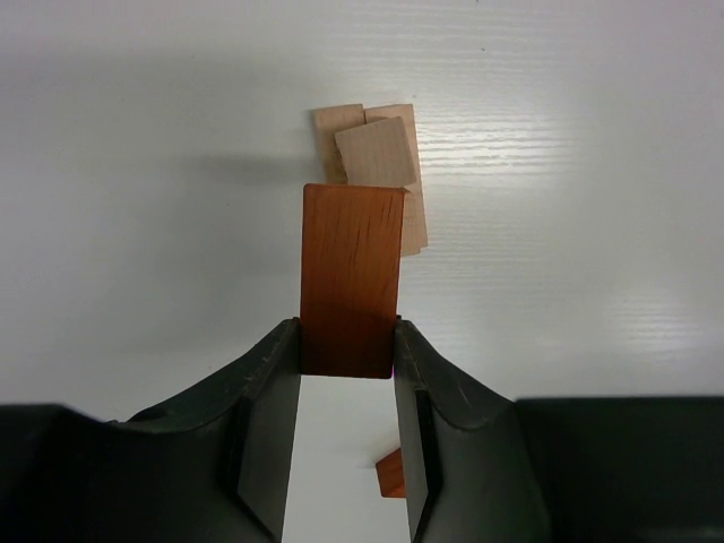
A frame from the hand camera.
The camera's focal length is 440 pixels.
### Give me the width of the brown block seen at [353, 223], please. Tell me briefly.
2.9 centimeters, roughly.

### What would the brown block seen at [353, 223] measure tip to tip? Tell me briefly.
5.9 centimeters.

